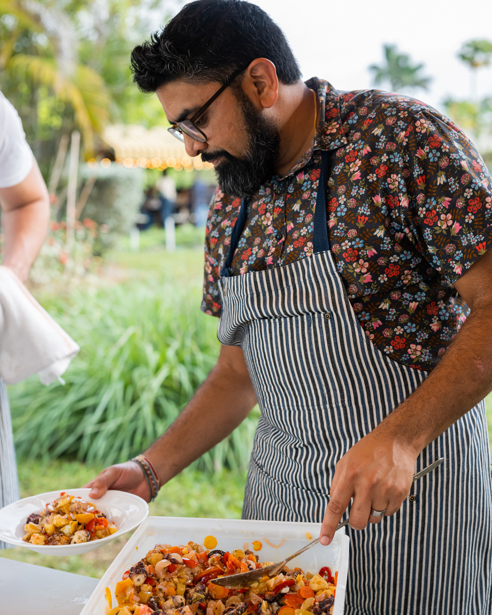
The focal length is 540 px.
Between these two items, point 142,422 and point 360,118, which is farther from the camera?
point 142,422

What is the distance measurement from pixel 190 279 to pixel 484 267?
16.3ft

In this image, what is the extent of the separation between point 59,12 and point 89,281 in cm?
429

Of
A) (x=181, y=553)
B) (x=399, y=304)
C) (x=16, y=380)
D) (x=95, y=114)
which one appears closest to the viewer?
(x=181, y=553)

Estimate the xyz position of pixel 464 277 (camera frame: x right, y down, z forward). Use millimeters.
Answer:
(469, -64, 1165)

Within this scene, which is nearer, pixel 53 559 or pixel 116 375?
pixel 53 559

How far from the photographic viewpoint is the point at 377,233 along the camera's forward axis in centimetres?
126

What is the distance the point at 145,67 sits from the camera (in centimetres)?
137

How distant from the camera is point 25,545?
1.12 m

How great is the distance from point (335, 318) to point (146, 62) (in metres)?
0.79

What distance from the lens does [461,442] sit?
1.28 metres

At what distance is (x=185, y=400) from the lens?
13.5 feet

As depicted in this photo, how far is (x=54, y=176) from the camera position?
286 inches

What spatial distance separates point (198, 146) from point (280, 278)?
43cm

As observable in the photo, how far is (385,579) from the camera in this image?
1301 millimetres

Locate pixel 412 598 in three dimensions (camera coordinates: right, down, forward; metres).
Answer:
(0.40, 0.70, 1.30)

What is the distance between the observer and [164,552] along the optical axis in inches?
41.8

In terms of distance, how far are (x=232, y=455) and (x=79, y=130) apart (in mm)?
6265

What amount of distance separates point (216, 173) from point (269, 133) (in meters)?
0.21

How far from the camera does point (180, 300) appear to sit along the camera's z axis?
4.65 m

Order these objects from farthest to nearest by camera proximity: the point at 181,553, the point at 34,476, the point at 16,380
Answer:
the point at 34,476
the point at 16,380
the point at 181,553

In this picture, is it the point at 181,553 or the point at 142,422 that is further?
the point at 142,422

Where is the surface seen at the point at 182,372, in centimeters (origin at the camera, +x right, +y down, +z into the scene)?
(-48, 49, 406)
